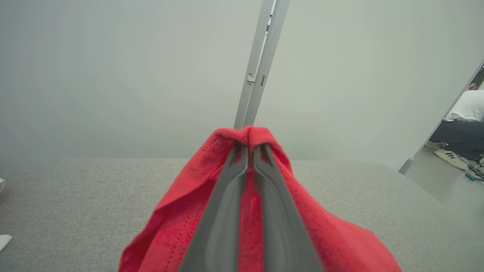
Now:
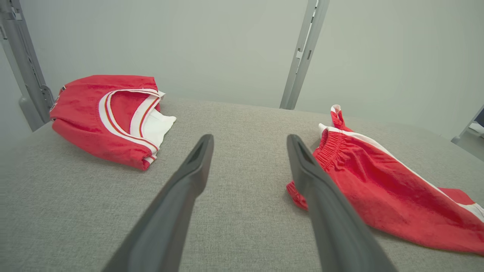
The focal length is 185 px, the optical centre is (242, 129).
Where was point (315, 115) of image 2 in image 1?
hidden
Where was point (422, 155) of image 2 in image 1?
[400, 233]
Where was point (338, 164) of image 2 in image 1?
out of view
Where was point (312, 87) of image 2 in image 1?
[267, 117]
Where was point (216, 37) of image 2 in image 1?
[138, 57]
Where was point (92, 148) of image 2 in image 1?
out of view
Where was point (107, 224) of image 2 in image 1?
out of view
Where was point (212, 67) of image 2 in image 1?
[137, 96]
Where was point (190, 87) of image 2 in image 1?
[107, 121]
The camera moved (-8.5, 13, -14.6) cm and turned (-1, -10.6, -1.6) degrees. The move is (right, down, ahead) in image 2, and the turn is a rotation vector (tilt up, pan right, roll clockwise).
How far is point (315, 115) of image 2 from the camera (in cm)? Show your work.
In image 1: hidden, so can't triangulate
Depth ≈ 50.8 cm
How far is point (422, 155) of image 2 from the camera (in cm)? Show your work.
In image 1: (400, 233)
Lens distortion: too large to triangulate
Depth ≈ 40.4 cm
